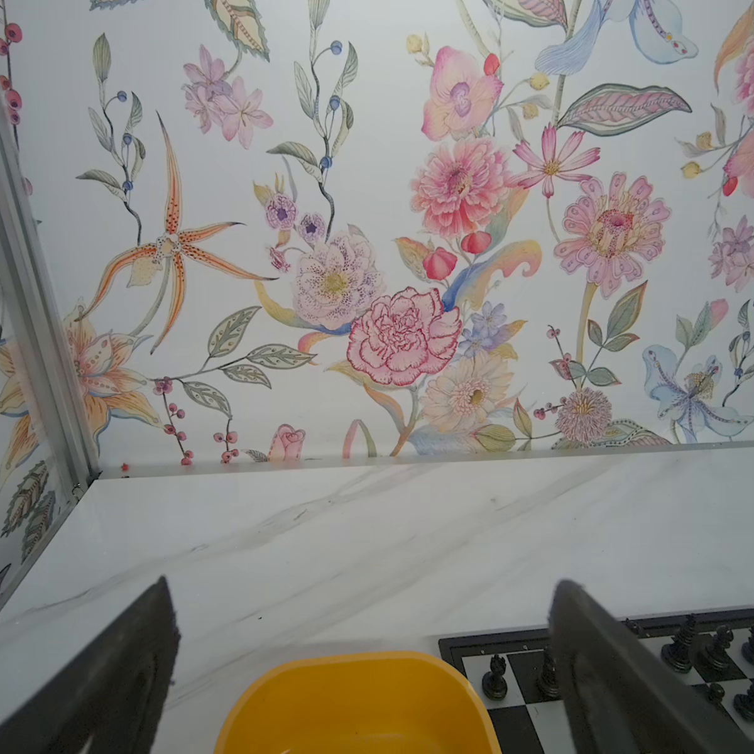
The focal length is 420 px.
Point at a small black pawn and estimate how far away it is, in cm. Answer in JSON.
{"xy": [493, 684], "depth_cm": 30.7}
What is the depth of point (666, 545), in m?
0.46
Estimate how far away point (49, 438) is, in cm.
53.9
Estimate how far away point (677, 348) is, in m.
0.63
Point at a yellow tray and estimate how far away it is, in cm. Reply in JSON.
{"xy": [376, 702], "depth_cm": 29.4}
